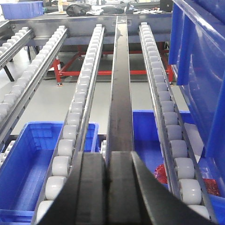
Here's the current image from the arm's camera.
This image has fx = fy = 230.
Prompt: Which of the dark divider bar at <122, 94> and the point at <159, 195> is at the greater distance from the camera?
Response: the dark divider bar at <122, 94>

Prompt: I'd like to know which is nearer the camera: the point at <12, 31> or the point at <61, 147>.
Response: the point at <61, 147>

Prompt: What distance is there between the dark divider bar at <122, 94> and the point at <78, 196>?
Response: approximately 370 mm

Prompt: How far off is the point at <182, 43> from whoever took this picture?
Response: approximately 429 mm

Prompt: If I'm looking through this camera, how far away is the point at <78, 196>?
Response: approximately 82 mm

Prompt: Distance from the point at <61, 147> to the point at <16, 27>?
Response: approximately 836 mm

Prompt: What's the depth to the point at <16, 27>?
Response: approximately 1000 mm

